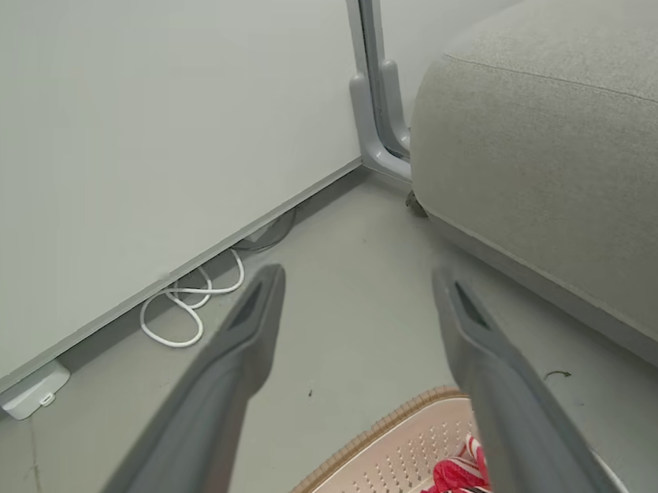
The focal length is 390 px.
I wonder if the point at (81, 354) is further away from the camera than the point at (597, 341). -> yep
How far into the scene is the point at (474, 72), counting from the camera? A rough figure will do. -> ~42 cm
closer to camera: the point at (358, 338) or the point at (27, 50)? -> the point at (27, 50)
